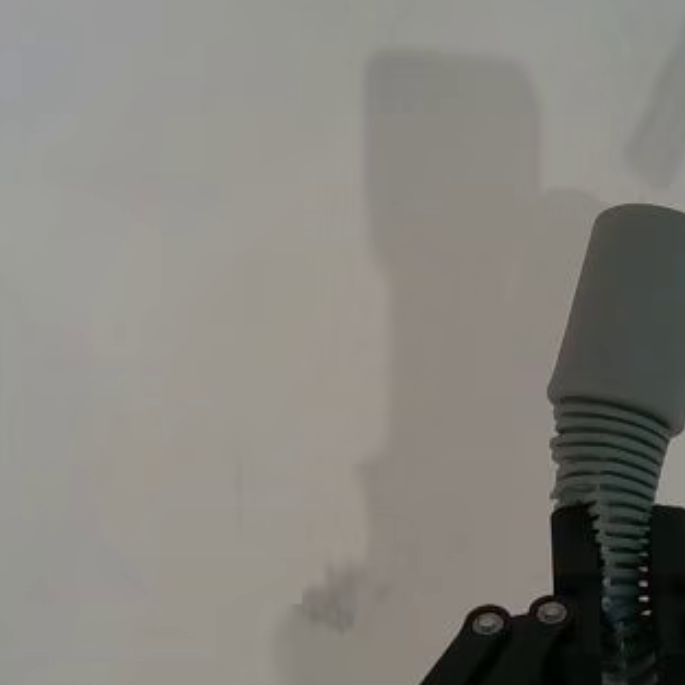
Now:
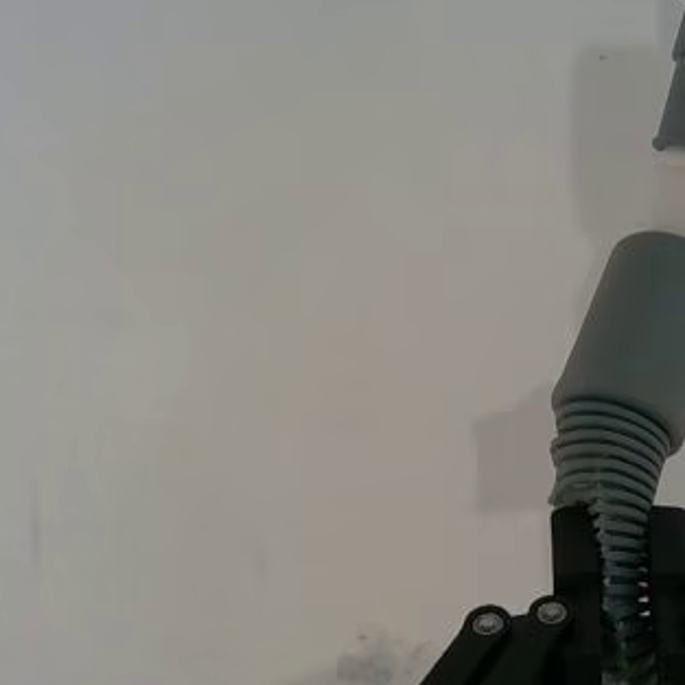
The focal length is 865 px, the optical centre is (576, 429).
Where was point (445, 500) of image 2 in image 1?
[437, 435]
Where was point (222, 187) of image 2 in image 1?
[263, 58]
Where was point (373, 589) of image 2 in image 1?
[354, 518]
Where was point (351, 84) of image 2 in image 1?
out of view
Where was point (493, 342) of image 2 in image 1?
[504, 283]
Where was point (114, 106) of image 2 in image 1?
out of view
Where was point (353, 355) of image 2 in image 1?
[369, 268]
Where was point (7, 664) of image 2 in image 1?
out of view
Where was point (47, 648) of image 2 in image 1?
out of view
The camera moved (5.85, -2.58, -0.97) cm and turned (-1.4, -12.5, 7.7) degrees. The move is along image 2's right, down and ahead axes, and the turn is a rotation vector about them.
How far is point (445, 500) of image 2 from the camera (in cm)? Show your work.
Same point in image 1: (437, 435)
Lens distortion: small
With the camera's turn undone = (437, 435) rotated by (1.4, 12.5, -7.7) degrees = (627, 420)
Disparity in x = 627 − 445 = 182 px
Pixels from centre = 627 − 576 = 51 px
Depth = (focal length × move right − pixels from centre × move ahead) ÷ disparity = (865 × 5.85 − 51 × (-0.97)) ÷ 182 = (5060.25 − (-49.47)) ÷ 182 = 5109.72 ÷ 182 = 28.1 cm
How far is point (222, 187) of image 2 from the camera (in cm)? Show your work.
Same point in image 1: (263, 58)
Lens distortion: small
With the camera's turn undone = (263, 58) rotated by (1.4, 12.5, -7.7) degrees = (416, 86)
Disparity in x = 416 − 222 = 194 px
Pixels from centre = 416 − 576 = -160 px
Depth = (focal length × move right − pixels from centre × move ahead) ÷ disparity = (865 × 5.85 − (-160) × (-0.97)) ÷ 194 = (5060.25 − 155.2) ÷ 194 = 4905.05 ÷ 194 = 25.3 cm
